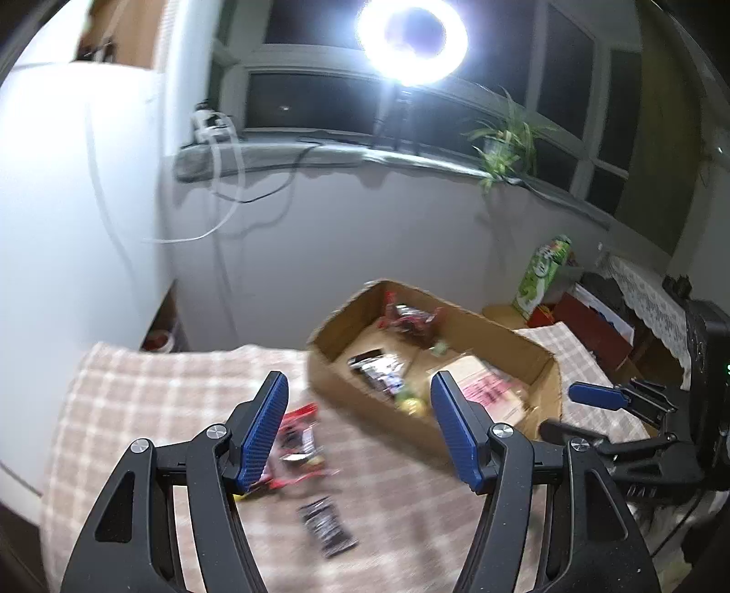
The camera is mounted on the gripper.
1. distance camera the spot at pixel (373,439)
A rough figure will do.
251 millimeters
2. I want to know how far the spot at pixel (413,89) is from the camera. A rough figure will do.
1067 millimeters
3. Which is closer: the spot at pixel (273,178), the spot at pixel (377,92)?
the spot at pixel (273,178)
